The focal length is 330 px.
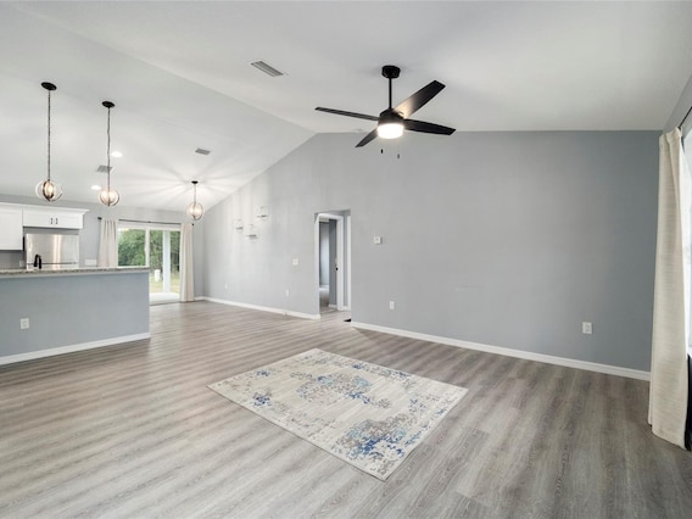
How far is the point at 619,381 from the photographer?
11.6ft

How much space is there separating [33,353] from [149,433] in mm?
3023

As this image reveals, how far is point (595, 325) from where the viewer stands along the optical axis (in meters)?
3.86

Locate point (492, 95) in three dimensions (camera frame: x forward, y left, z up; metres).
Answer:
(3.19, -1.41, 1.58)

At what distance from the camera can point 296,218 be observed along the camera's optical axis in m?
6.93

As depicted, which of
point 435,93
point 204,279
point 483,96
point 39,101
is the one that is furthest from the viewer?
point 204,279

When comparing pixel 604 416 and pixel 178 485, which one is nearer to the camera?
pixel 178 485

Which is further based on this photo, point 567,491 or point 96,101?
point 96,101

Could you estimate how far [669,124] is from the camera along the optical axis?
3072 mm

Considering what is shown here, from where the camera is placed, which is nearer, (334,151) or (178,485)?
(178,485)

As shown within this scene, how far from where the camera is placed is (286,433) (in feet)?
8.17

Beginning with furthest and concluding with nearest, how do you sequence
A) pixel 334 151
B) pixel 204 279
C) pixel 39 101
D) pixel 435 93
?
pixel 204 279 → pixel 334 151 → pixel 39 101 → pixel 435 93

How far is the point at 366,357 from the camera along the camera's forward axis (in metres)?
4.27

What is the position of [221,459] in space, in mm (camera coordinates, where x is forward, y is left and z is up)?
(2150, 821, -1316)

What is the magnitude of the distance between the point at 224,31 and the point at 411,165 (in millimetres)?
3228

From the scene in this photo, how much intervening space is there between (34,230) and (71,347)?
12.8 ft

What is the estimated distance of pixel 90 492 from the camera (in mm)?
1835

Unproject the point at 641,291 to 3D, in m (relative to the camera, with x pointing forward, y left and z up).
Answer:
(3.64, -3.23, -0.35)

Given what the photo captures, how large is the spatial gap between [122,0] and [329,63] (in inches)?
64.9

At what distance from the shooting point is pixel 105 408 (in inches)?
111

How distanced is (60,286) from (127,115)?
2.61m

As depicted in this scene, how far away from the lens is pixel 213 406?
114 inches

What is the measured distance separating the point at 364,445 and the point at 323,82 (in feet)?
11.2
